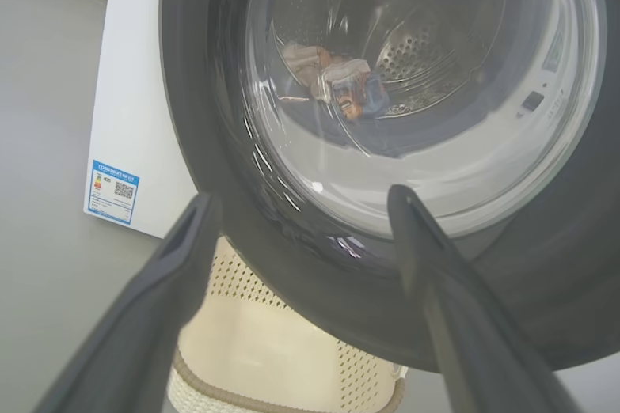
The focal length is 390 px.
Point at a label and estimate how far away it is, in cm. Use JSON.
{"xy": [113, 183], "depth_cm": 61.2}
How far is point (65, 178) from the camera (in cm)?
64.2
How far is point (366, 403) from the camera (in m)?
0.463
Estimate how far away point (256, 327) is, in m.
0.610
